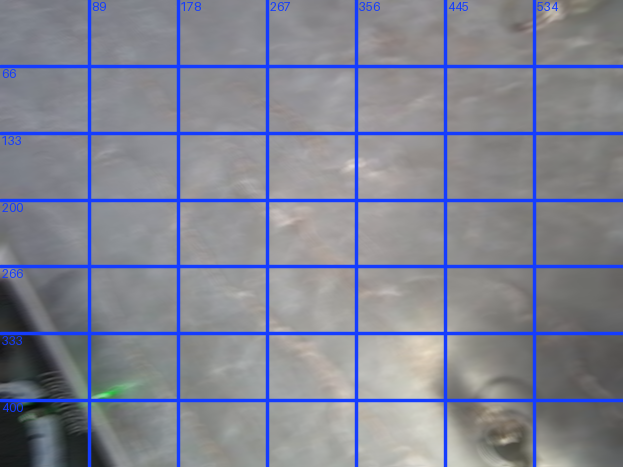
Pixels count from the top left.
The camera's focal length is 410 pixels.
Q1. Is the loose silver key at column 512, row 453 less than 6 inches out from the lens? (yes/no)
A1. Yes

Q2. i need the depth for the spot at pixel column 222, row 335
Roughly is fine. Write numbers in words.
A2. Eight inches

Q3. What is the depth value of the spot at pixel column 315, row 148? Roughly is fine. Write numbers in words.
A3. Six inches

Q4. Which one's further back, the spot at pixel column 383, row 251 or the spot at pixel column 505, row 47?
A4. The spot at pixel column 383, row 251

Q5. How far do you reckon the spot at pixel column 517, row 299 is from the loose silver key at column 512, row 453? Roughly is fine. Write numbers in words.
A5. Two inches

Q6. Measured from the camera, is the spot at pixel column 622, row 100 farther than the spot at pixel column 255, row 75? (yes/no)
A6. No

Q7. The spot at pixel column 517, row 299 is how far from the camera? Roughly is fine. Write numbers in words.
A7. Four inches

